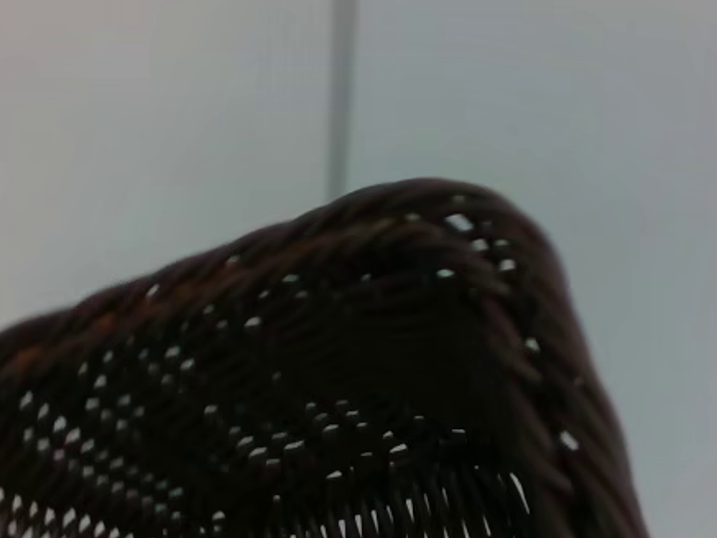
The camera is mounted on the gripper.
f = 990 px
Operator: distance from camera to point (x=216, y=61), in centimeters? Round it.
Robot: 43cm
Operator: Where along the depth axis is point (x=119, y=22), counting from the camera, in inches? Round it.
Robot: 17in
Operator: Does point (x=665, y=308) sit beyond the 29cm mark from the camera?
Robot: yes
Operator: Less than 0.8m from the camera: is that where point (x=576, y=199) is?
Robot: yes
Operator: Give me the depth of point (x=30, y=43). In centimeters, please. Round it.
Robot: 46cm
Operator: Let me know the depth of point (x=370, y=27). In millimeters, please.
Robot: 399mm
